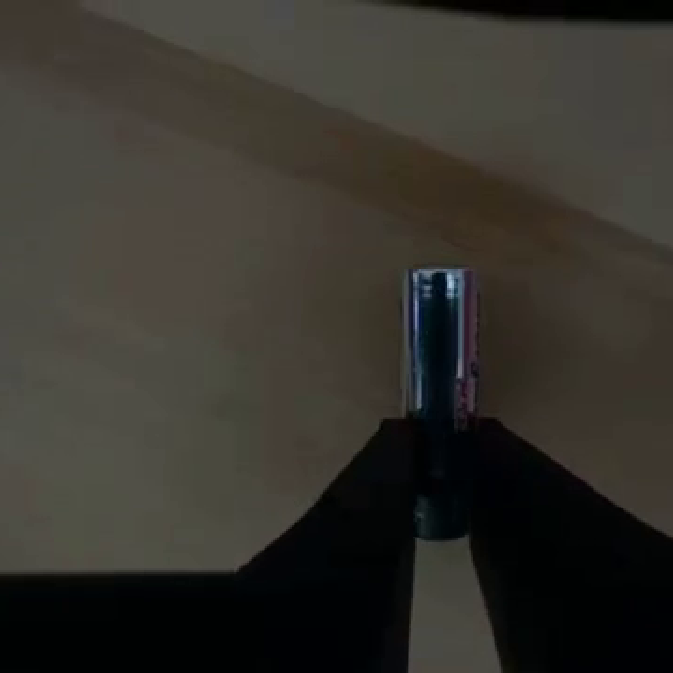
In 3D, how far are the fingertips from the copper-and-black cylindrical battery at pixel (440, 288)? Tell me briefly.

The distance from the fingertips to the copper-and-black cylindrical battery at pixel (440, 288) is 1.3 inches.

